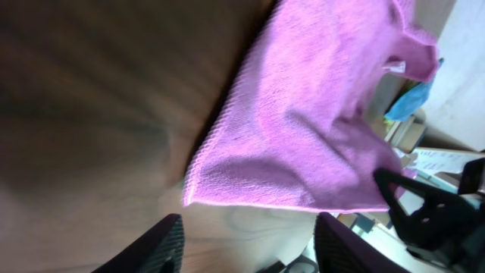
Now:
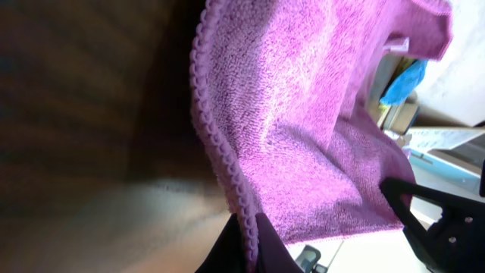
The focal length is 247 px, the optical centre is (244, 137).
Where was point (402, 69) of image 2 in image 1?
[406, 89]
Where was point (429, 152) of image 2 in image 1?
[436, 174]
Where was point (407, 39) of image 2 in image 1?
[403, 62]
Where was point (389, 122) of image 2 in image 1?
[396, 140]
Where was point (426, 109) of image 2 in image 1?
[433, 131]
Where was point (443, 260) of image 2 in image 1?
[413, 238]
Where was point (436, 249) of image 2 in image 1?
[408, 229]
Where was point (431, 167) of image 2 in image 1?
hidden
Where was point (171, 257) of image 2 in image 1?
hidden
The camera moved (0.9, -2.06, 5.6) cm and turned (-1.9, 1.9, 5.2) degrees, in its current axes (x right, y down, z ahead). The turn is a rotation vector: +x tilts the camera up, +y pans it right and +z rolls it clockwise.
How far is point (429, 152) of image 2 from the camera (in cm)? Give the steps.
In image 1: (436, 174)
Lens distortion: small
Without the rotation = (436, 174) rotated by (1.9, -1.9, -5.2) degrees = (425, 148)
Parallax in x = 425 - 429 = -4 px, too small to triangulate
Estimated depth ≈ 177.5 cm
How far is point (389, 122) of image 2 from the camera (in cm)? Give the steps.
In image 1: (396, 140)
Lens distortion: small
Without the rotation = (396, 140) rotated by (1.9, -1.9, -5.2) degrees = (384, 119)
Parallax in x = 384 - 389 = -5 px, too small to triangulate
Estimated depth ≈ 118.5 cm
